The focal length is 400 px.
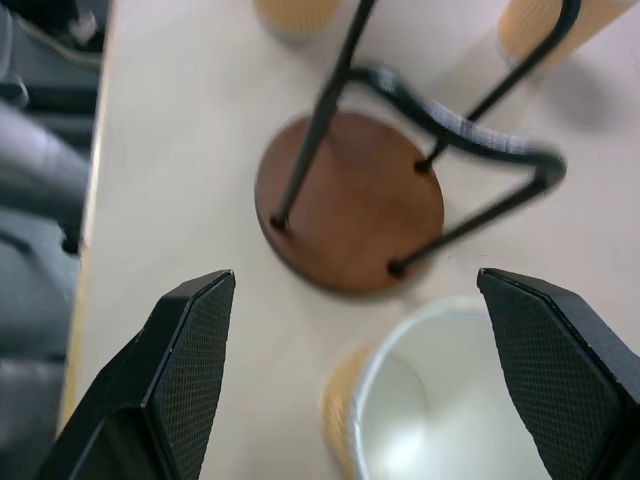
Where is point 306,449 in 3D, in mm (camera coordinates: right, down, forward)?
(-4, 97, 183)

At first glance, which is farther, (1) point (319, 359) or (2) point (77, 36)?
(2) point (77, 36)

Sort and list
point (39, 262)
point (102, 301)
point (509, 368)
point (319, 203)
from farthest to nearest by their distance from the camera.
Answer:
point (39, 262) > point (319, 203) > point (102, 301) > point (509, 368)

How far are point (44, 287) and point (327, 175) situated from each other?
2.991 ft

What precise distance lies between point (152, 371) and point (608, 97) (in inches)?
15.48

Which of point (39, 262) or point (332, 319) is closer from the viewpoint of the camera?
point (332, 319)

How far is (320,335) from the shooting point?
20.2cm

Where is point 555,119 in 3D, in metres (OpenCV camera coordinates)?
(0.181, -0.091, 0.294)

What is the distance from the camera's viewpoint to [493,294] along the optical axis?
9.7 centimetres

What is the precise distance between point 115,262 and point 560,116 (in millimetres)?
320

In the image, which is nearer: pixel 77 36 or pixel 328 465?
pixel 328 465

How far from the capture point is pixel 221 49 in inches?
9.42

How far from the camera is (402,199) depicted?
22.9cm

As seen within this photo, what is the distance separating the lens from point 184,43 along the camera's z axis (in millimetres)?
234

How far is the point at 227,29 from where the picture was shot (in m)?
0.245

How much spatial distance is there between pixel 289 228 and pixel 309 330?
0.053m

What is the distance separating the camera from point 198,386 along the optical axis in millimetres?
74

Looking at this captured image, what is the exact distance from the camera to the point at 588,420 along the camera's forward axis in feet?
0.208

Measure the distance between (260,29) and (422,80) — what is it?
0.373ft

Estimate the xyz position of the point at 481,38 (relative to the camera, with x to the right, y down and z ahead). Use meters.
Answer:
(0.129, -0.156, 0.301)

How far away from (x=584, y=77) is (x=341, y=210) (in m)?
0.257

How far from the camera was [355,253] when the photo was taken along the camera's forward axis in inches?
8.33

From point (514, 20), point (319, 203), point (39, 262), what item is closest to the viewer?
point (319, 203)
